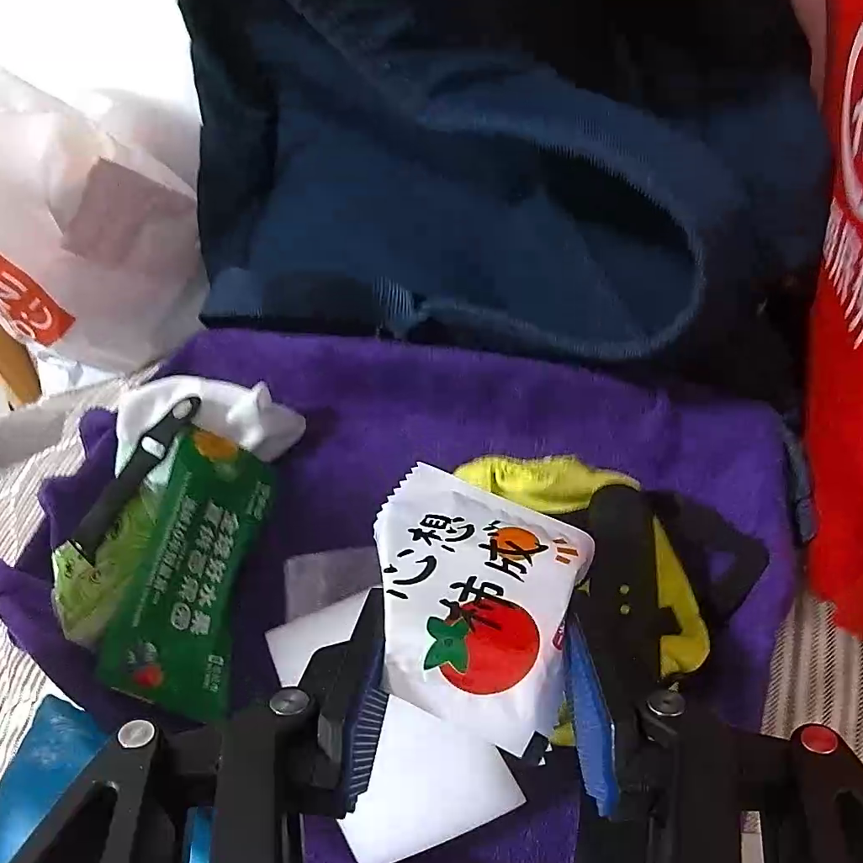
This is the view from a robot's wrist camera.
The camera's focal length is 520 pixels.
Q: How distant is the green wipes pack at (166, 642) from the tomato packet at (484, 574), in centimeters?
A: Measured in 3D, the distance from the tomato packet at (484, 574) to the green wipes pack at (166, 642) is 14.0 centimeters.
Q: How far is the green wipes pack at (166, 642) from me, looking through this camera, in centimeters?
A: The camera is separated from the green wipes pack at (166, 642) by 16.9 centimeters.
Q: I'm about to grab the tomato packet at (484, 574). How wide is it, in centimeters?
A: The true width of the tomato packet at (484, 574) is 4.3 centimeters.
Q: From the camera, how far is the tomato packet at (484, 574), in centimeters?
A: The camera sees the tomato packet at (484, 574) at a depth of 11.8 centimeters.
